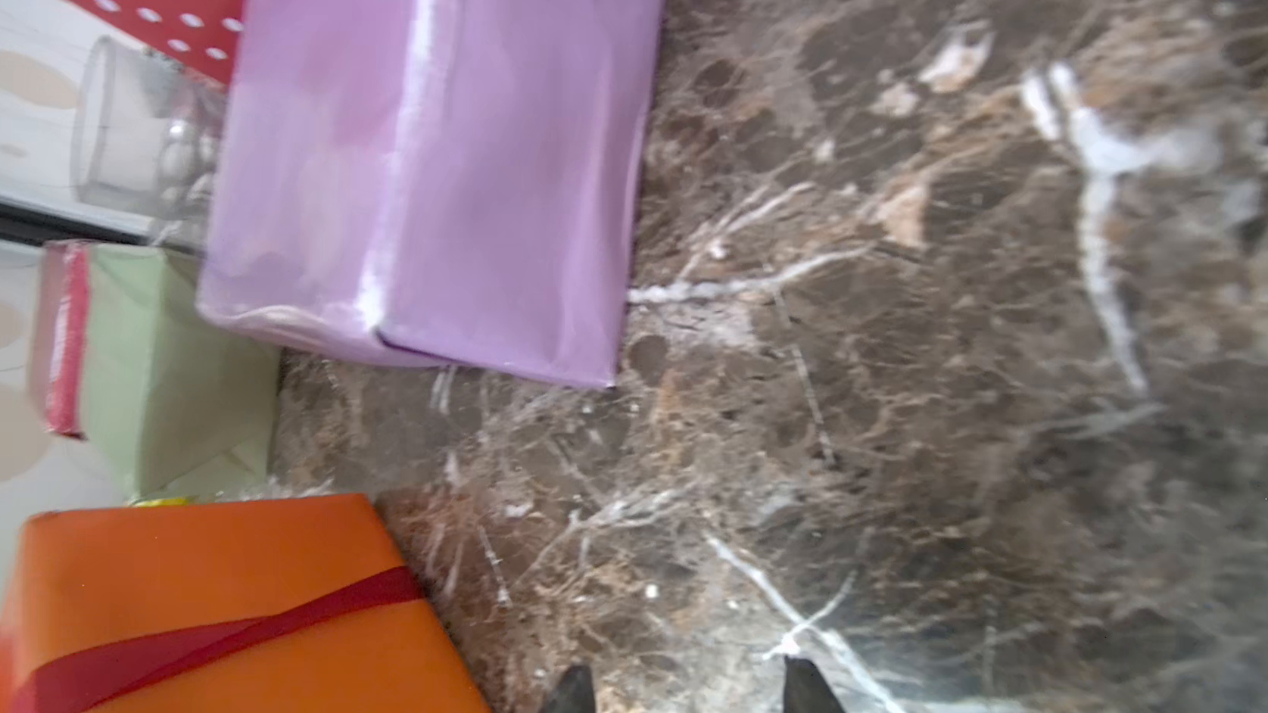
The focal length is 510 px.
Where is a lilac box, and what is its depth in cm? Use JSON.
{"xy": [426, 198], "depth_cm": 11.6}
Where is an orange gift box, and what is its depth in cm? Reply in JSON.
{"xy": [229, 636], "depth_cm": 16.8}
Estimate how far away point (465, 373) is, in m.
0.23
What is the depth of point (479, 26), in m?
0.12
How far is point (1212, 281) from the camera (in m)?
0.10
